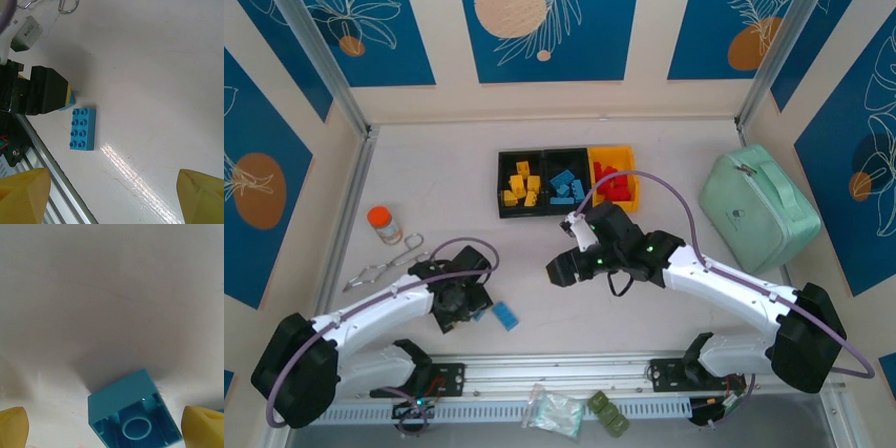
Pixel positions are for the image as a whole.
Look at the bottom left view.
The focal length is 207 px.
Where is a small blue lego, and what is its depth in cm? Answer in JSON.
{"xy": [135, 422], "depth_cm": 9.0}
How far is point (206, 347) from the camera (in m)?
0.102
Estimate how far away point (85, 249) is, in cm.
8.2
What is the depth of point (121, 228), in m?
0.080
